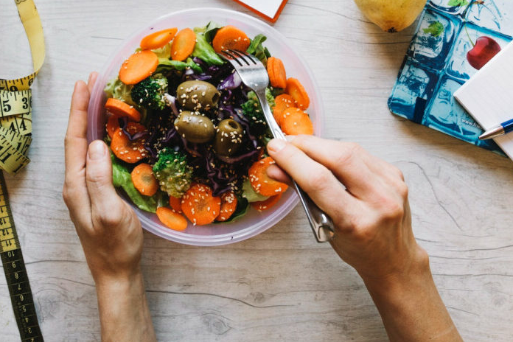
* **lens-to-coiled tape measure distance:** 58.2 centimeters
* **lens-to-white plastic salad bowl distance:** 59.0 centimeters
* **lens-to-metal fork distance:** 52.6 centimeters
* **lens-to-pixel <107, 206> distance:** 54.0 centimeters
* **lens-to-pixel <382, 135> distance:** 59.8 centimeters
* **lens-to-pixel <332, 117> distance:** 60.0 centimeters
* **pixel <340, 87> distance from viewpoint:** 60.0 centimeters
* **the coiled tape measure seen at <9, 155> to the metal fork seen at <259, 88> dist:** 22.4 centimeters
